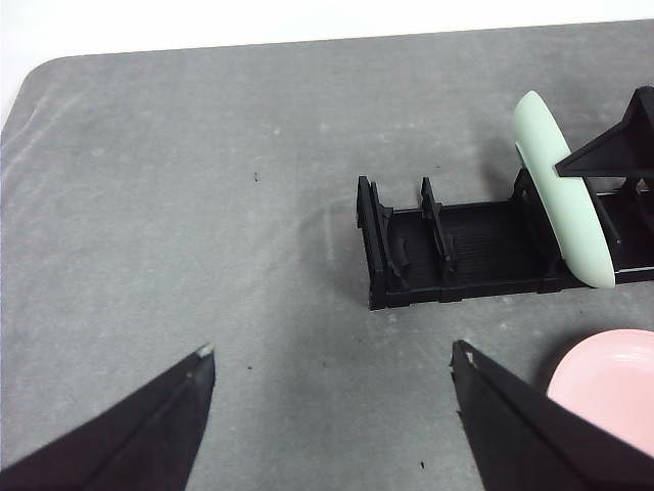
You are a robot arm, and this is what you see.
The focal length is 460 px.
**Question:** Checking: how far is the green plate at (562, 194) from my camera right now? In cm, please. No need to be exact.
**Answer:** 37

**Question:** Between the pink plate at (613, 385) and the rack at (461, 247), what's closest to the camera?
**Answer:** pink plate

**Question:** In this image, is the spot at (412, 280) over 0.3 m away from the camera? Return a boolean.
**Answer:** True

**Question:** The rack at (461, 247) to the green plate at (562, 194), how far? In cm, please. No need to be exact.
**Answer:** 16

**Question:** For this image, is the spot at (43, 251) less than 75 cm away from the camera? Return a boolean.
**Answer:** True

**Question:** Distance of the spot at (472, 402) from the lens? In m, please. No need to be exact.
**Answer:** 0.11

